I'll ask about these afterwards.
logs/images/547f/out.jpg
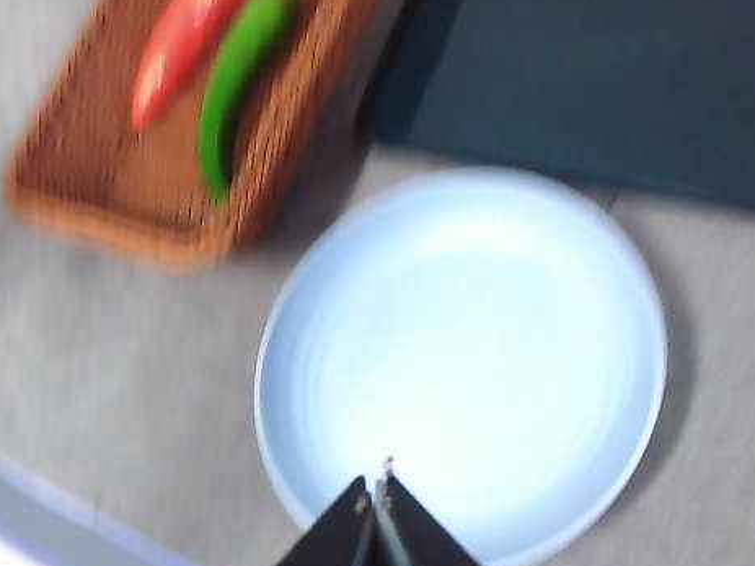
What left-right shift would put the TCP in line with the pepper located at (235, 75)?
0.086 metres to the left

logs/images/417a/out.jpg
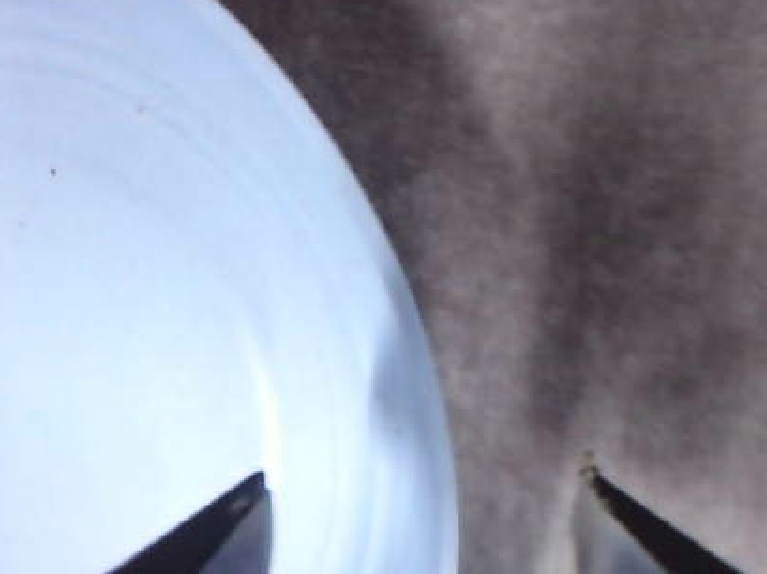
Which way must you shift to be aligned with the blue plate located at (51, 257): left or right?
left

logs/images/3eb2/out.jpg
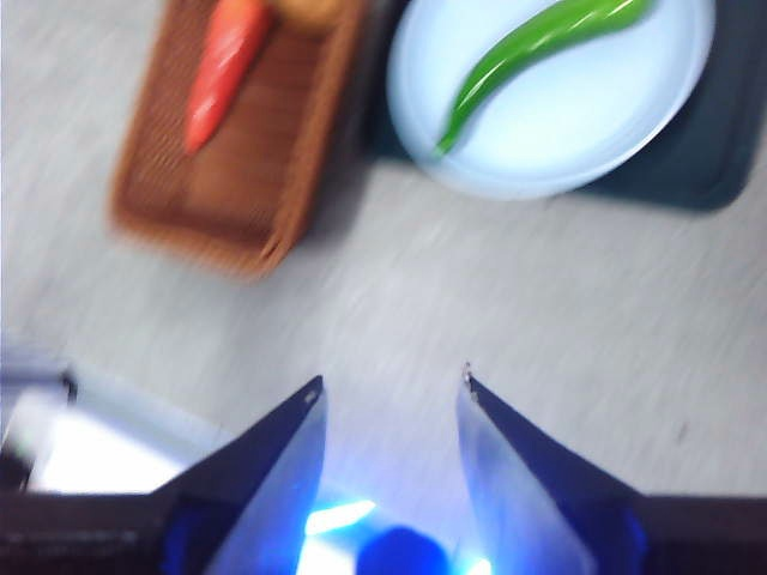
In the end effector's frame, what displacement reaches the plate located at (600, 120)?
0.134 metres to the right / 0.045 metres up / 0.264 metres forward

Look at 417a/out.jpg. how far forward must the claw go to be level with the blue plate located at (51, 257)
0.051 metres

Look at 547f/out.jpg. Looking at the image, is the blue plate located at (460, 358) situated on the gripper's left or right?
right

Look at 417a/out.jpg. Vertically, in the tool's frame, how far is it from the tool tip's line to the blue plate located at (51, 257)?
0.027 metres up

